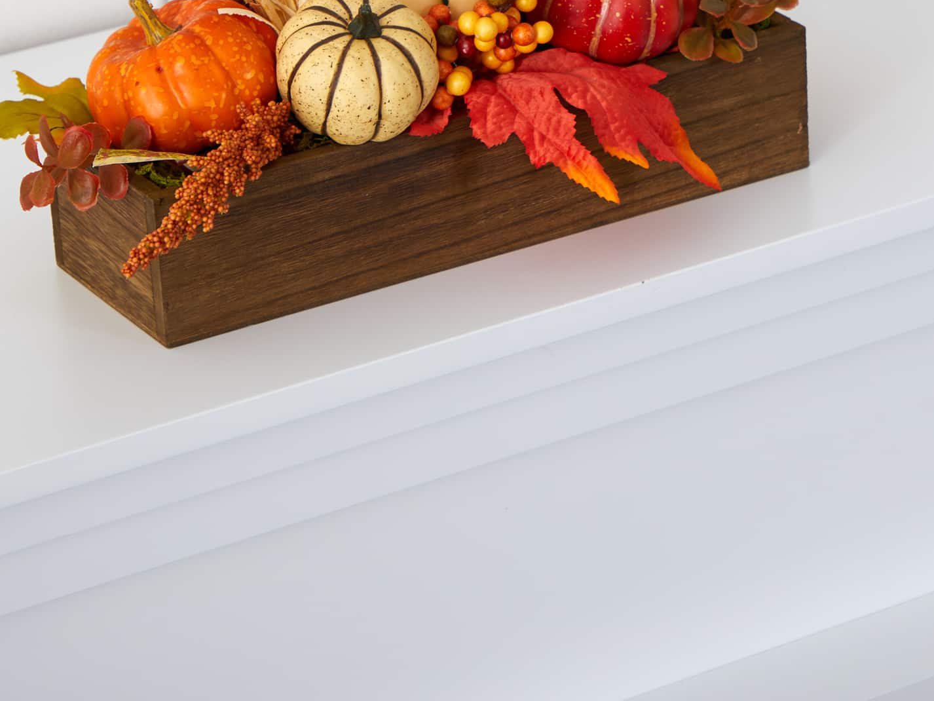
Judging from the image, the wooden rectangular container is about 0.265 m long.
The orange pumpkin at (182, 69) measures 0.069 m across.
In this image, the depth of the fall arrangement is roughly 0.993 m.
